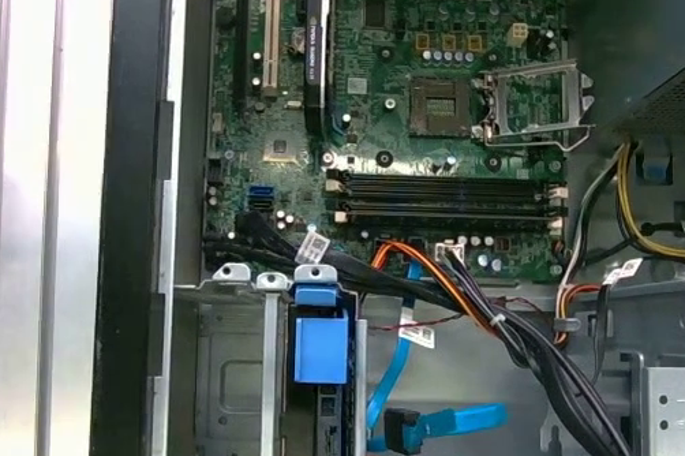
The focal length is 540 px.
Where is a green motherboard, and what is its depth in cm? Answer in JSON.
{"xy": [355, 133], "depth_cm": 37.0}
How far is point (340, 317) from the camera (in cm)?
22.9
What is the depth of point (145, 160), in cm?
20.6
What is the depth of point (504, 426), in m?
0.375
